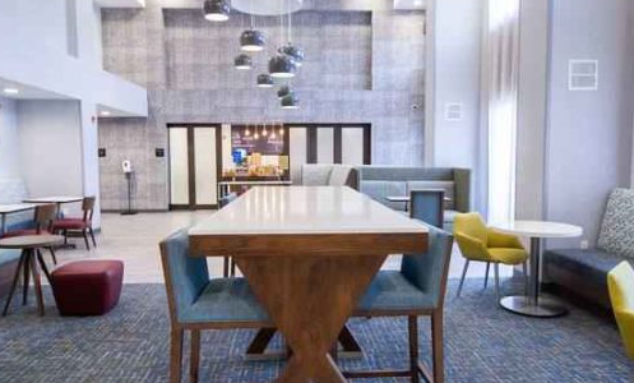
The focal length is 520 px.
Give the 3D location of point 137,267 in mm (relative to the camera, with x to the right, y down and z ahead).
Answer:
(-2292, 972, 6643)

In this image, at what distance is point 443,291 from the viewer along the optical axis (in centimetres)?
221

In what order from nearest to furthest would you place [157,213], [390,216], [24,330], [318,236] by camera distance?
1. [318,236]
2. [390,216]
3. [24,330]
4. [157,213]

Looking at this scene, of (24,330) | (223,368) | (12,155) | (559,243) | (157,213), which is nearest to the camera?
(223,368)

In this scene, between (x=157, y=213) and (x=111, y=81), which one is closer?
(x=111, y=81)

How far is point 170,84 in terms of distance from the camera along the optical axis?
13114 mm

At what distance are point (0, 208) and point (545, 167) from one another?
6663 mm

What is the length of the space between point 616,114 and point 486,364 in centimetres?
305

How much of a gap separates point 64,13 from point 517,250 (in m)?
8.23

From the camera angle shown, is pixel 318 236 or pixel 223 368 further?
pixel 223 368

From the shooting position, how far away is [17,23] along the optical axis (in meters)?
6.98

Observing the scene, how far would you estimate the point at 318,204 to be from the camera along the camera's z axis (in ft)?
8.42

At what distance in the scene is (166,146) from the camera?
13.0 meters

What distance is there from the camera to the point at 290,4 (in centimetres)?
558

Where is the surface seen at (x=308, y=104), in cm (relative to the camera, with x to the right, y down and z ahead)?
(-21, -217, 1290)

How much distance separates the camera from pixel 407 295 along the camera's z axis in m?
2.25

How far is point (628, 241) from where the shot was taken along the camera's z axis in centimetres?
462

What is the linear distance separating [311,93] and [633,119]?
8.71 m

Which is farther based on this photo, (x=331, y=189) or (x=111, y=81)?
(x=111, y=81)

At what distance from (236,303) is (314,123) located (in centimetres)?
1110

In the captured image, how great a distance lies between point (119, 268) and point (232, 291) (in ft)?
10.00

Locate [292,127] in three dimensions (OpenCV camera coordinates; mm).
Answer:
(-606, -1627, 13156)

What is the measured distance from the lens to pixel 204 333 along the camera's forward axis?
4.12 meters
